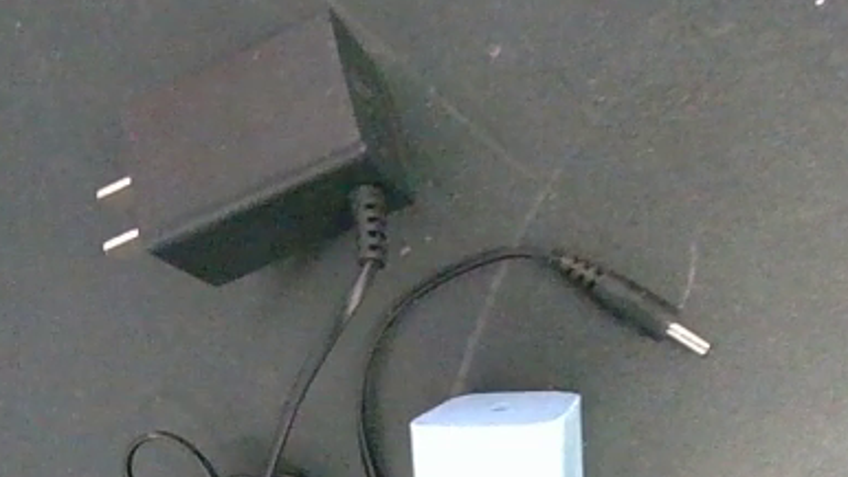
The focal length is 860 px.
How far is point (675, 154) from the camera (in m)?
0.178
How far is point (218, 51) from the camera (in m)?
0.192
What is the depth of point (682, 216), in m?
0.178
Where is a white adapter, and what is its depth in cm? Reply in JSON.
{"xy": [497, 458], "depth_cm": 14.6}
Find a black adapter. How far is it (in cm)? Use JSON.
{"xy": [253, 150], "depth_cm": 16.0}
